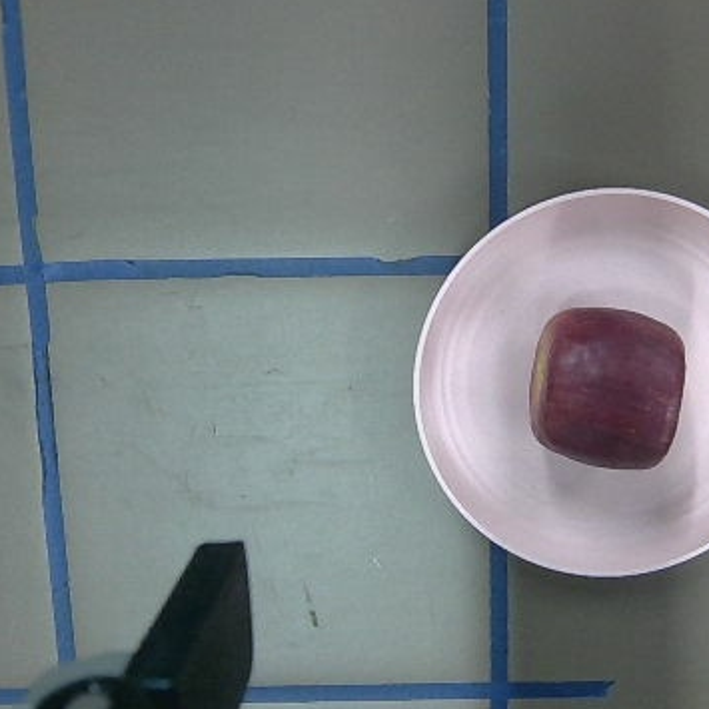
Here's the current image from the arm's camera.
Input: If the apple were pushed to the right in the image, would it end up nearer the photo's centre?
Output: No.
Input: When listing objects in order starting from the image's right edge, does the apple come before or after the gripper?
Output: Before.
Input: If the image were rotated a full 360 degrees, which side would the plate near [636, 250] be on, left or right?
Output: Right.
